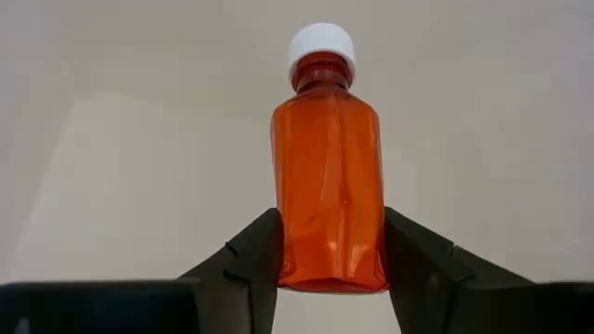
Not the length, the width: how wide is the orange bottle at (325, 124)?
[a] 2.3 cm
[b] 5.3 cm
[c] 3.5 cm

[c] 3.5 cm

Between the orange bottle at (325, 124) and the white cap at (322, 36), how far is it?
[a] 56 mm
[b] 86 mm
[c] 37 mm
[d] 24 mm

[c] 37 mm

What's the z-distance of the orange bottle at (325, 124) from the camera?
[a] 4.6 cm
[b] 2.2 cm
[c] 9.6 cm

[c] 9.6 cm

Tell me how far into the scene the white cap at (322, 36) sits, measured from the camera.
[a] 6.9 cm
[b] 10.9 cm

[b] 10.9 cm

